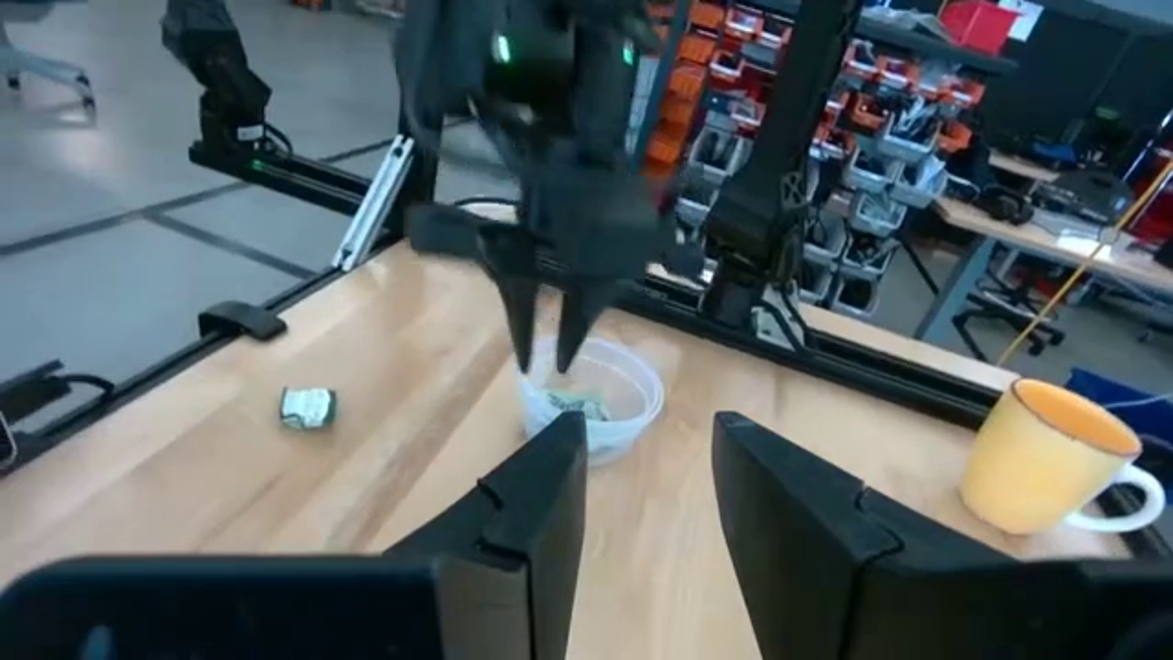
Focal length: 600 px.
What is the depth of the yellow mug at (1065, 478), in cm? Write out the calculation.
True span ≈ 10.2 cm
Opposite edges: (1040, 530), (1102, 407)
Apparent span = √((1102 - 1040)² + (530 - 407)²) = 138 px
Distance = focal length · true span / apparent span = 600 · 10.2 / 138 = 44.3 cm
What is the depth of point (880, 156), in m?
1.860
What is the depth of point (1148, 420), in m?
2.222
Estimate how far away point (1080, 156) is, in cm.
331.0
